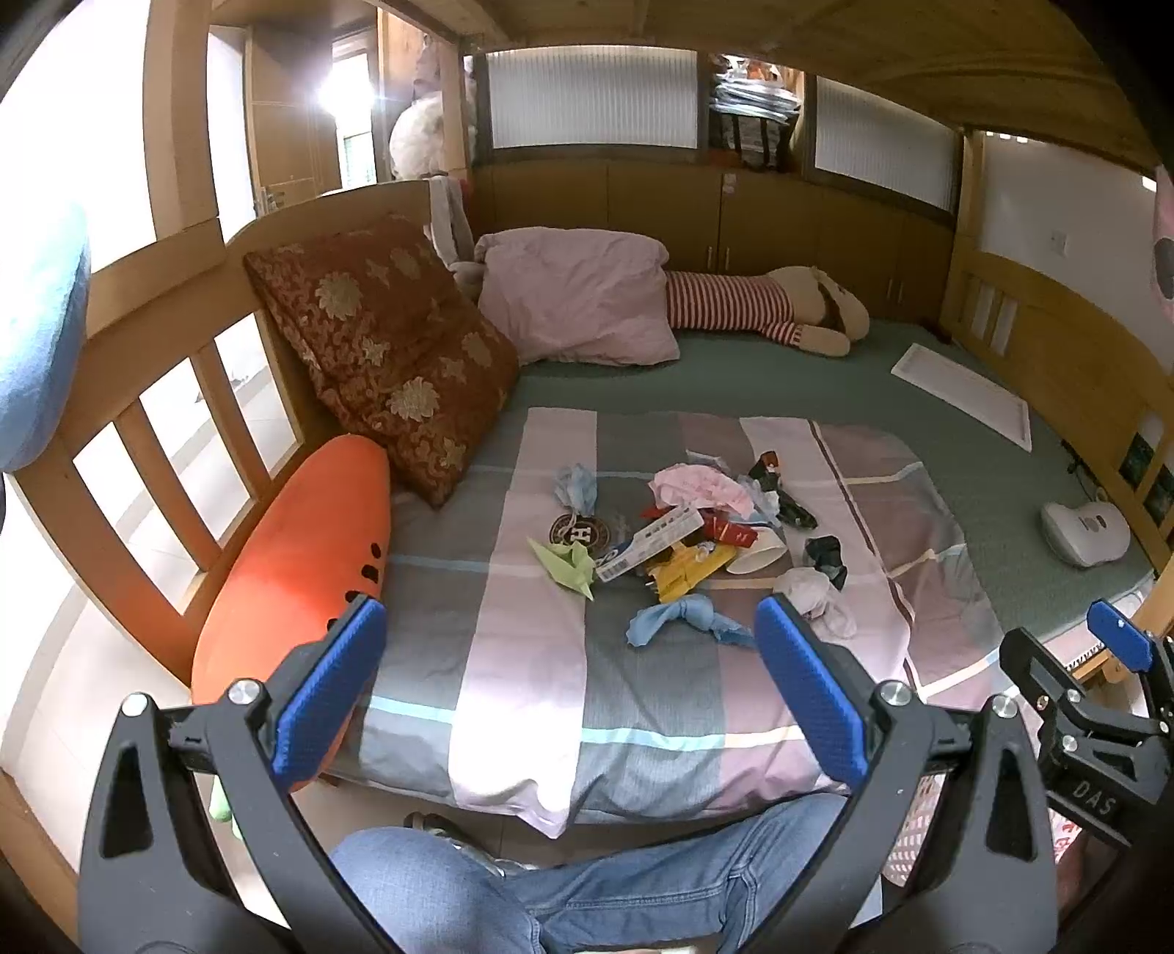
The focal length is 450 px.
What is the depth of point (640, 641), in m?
0.459
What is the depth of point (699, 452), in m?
0.747
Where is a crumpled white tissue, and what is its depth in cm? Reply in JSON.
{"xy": [815, 595], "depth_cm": 44.9}
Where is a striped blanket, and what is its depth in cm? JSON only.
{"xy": [529, 661], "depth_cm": 46.0}
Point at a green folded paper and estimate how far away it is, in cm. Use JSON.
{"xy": [569, 562], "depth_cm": 54.9}
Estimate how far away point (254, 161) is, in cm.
137.3
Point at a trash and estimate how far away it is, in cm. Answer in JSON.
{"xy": [683, 529], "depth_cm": 50.0}
